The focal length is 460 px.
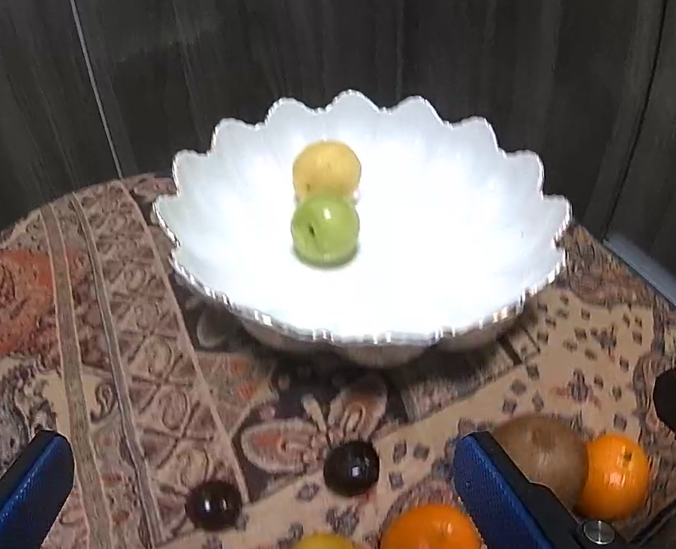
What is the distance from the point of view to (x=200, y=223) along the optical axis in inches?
12.40

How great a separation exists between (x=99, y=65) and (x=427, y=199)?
38.2 cm

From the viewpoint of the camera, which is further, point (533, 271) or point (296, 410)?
point (533, 271)

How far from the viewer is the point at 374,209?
1.256 ft

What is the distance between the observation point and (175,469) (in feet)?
0.717

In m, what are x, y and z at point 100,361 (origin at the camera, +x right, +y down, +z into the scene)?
(-0.154, 0.056, 0.269)

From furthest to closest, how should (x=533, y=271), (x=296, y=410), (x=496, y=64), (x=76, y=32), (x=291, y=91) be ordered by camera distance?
(x=291, y=91), (x=496, y=64), (x=76, y=32), (x=533, y=271), (x=296, y=410)

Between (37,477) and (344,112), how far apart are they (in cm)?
39.2

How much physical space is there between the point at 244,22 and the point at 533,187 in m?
0.393

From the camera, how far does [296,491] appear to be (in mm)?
216

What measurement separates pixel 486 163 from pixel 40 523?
0.380m

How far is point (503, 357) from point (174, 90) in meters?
0.466

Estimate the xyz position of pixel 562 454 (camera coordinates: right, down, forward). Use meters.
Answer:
(0.100, 0.074, 0.173)

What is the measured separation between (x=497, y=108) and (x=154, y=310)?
1.564 ft

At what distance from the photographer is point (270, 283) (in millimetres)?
314

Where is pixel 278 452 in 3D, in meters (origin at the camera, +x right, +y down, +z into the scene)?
(-0.030, 0.095, 0.233)

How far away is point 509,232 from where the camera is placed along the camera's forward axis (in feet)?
1.105

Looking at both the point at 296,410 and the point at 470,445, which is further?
the point at 296,410

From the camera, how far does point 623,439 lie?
0.199 metres

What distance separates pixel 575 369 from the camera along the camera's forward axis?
270 millimetres

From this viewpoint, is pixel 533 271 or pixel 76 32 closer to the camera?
pixel 533 271

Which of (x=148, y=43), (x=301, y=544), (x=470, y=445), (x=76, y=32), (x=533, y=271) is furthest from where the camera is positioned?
(x=148, y=43)

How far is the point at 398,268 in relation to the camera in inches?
13.07
